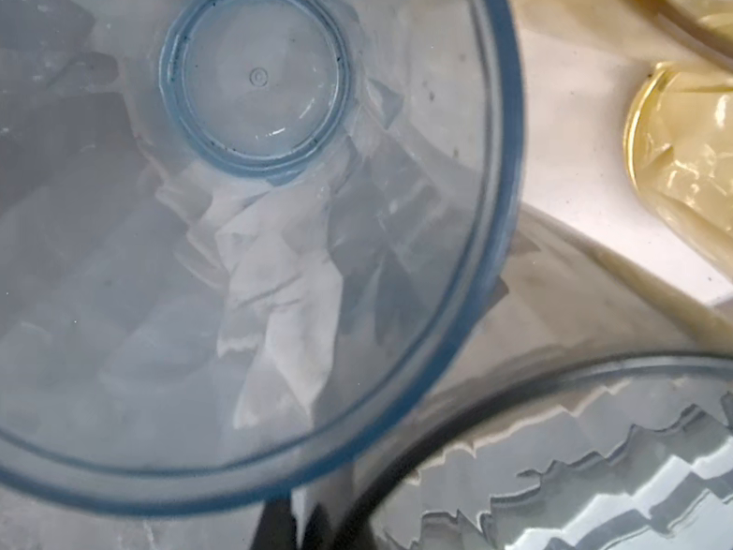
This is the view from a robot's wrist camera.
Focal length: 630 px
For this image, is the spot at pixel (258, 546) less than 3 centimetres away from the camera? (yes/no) no
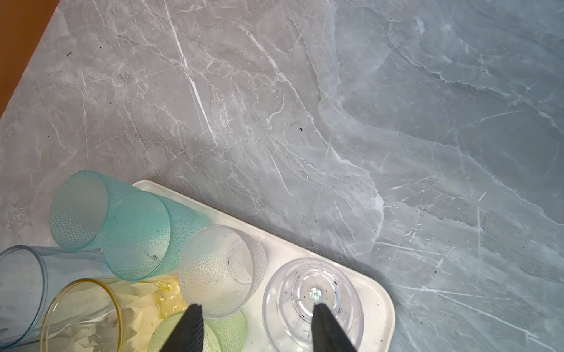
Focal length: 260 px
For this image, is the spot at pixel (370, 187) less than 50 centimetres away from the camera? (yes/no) yes
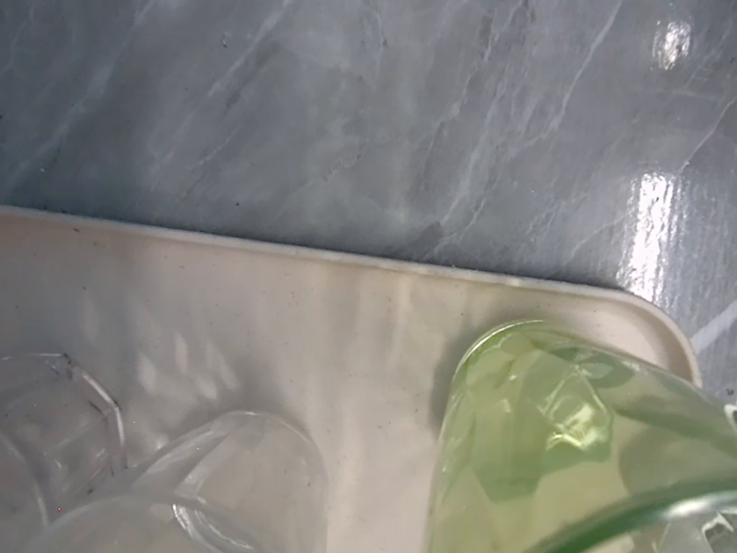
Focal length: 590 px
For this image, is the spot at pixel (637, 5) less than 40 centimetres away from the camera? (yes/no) yes
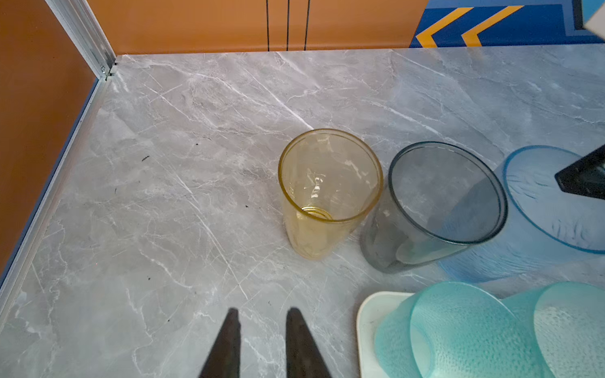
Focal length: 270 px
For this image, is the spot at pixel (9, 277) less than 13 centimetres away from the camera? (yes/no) no
